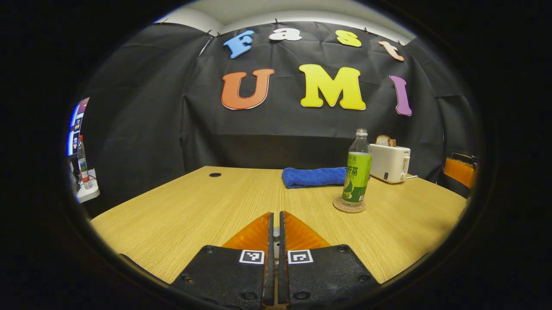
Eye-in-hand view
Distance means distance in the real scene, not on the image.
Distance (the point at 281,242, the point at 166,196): 15 in
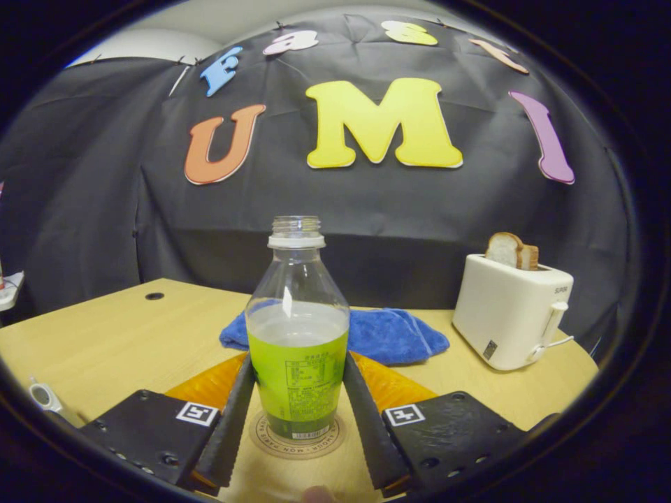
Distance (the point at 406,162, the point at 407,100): 8 in
